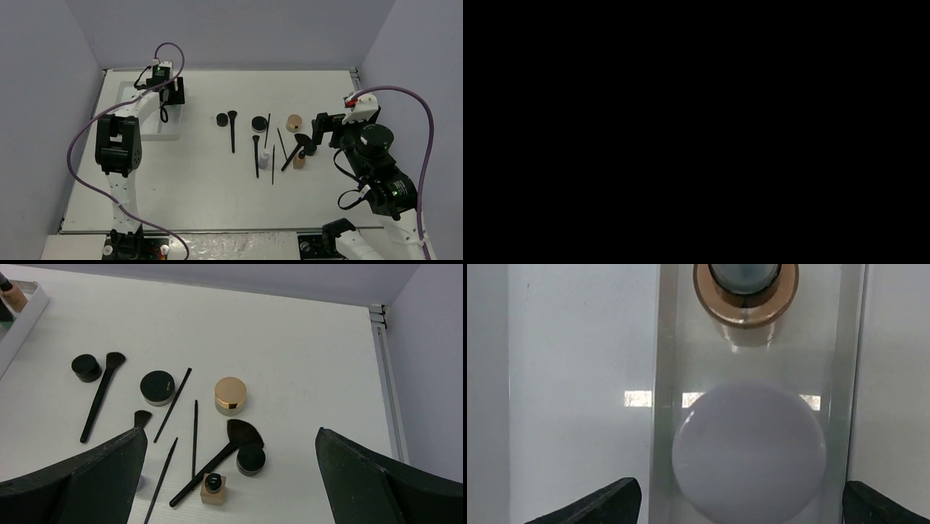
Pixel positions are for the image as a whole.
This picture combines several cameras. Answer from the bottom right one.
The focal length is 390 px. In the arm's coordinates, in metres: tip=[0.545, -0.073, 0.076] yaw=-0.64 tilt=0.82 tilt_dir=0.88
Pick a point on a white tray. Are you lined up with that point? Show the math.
White tray: pixel (835, 398)
Going straight down, the gripper lands at: (740, 472)
Error right in the picture ≈ 0.046 m
Error up in the picture ≈ 0.037 m
Picture right, in the arm's axes = (cos(yaw), sin(yaw)) = (cos(-0.64), sin(-0.64)) = (0.802, -0.597)
Picture up, in the arm's axes = (-sin(yaw), cos(yaw)) = (0.597, 0.802)
Move = error right × picture right + error up × picture up = 0.046 × (0.802, -0.597) + 0.037 × (0.597, 0.802) = (0.059, 0.002) m
New position = tip + move = (0.545, -0.073) + (0.059, 0.002) = (0.604, -0.071) m
Distance to move = √(0.059² + 0.002²) = 0.059 m
Lined up (within 0.02 m)? 0.059 ≥ 0.02, so no
